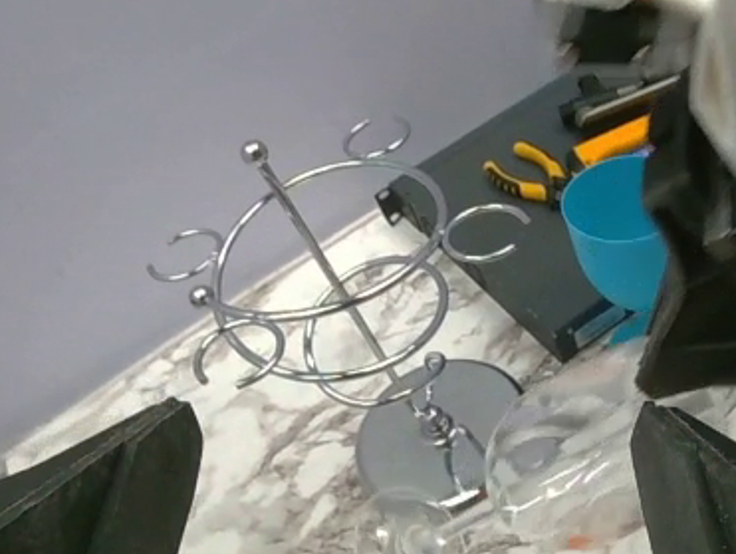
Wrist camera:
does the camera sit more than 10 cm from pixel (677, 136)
yes
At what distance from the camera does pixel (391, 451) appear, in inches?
23.7 in
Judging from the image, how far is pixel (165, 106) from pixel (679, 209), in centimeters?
59.6 cm
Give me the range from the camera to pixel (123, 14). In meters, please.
0.674 m
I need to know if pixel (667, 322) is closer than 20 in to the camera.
yes
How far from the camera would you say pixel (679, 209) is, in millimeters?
208 mm
